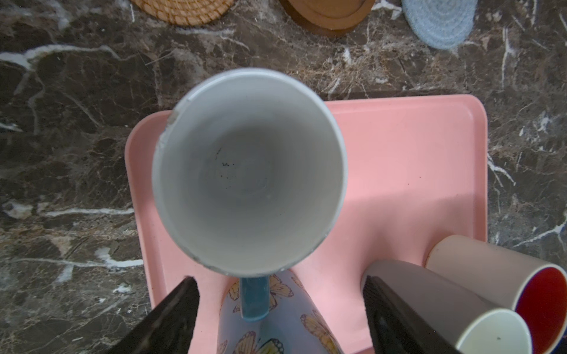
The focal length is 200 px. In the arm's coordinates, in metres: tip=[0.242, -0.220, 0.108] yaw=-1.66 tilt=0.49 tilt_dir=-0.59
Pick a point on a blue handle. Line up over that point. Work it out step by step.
Blue handle: at (255, 286)
Where the gripper would land: (274, 280)
Error right in the image ≈ -0.010 m
Error up in the image ≈ -0.002 m
Image right, in the arm's axes = (cos(yaw), sin(yaw)) = (cos(-1.66), sin(-1.66)) = (-0.089, -0.996)
Image up, in the arm's axes = (-sin(yaw), cos(yaw)) = (0.996, -0.089)
Move = error right * image right + error up * image up = -0.010 * (-0.089, -0.996) + (-0.002) * (0.996, -0.089) = (-0.001, 0.010) m
Goal = tip + move = (0.242, -0.220) + (-0.001, 0.010) = (0.241, -0.210) m
Distance to move = sqrt((-0.001)^2 + 0.010^2) = 0.010 m
Lined up to begin with (within 0.02 m)? 0.010 < 0.02, so yes
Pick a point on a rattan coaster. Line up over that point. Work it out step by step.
Rattan coaster: at (184, 12)
Where the gripper would land: (274, 280)
Error right in the image ≈ -0.056 m
Error up in the image ≈ 0.175 m
Image right, in the arm's axes = (cos(yaw), sin(yaw)) = (cos(-1.66), sin(-1.66)) = (-0.089, -0.996)
Image up, in the arm's axes = (-sin(yaw), cos(yaw)) = (0.996, -0.089)
Move = error right * image right + error up * image up = -0.056 * (-0.089, -0.996) + 0.175 * (0.996, -0.089) = (0.179, 0.040) m
Goal = tip + move = (0.242, -0.220) + (0.179, 0.040) = (0.421, -0.180) m
Distance to move = sqrt(0.179^2 + 0.040^2) = 0.183 m
Lined up to begin with (within 0.02 m)? 0.183 >= 0.02, so no
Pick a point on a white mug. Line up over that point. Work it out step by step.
White mug: at (514, 273)
Where the gripper would land: (274, 280)
Error right in the image ≈ 0.220 m
Error up in the image ≈ -0.032 m (measured parallel to the ground, though from here the point appears above the landing spot)
Image right, in the arm's axes = (cos(yaw), sin(yaw)) = (cos(-1.66), sin(-1.66)) = (-0.089, -0.996)
Image up, in the arm's axes = (-sin(yaw), cos(yaw)) = (0.996, -0.089)
Move = error right * image right + error up * image up = 0.220 * (-0.089, -0.996) + (-0.032) * (0.996, -0.089) = (-0.051, -0.216) m
Goal = tip + move = (0.242, -0.220) + (-0.051, -0.216) = (0.191, -0.436) m
Distance to move = sqrt((-0.051)^2 + (-0.216)^2) = 0.222 m
Lined up to begin with (within 0.02 m)? 0.222 >= 0.02, so no
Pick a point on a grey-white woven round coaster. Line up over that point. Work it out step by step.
Grey-white woven round coaster: at (440, 20)
Where the gripper would land: (274, 280)
Error right in the image ≈ 0.209 m
Error up in the image ≈ 0.210 m
Image right, in the arm's axes = (cos(yaw), sin(yaw)) = (cos(-1.66), sin(-1.66)) = (-0.089, -0.996)
Image up, in the arm's axes = (-sin(yaw), cos(yaw)) = (0.996, -0.089)
Move = error right * image right + error up * image up = 0.209 * (-0.089, -0.996) + 0.210 * (0.996, -0.089) = (0.191, -0.227) m
Goal = tip + move = (0.242, -0.220) + (0.191, -0.227) = (0.433, -0.447) m
Distance to move = sqrt(0.191^2 + (-0.227)^2) = 0.297 m
Lined up to begin with (within 0.02 m)? 0.297 >= 0.02, so no
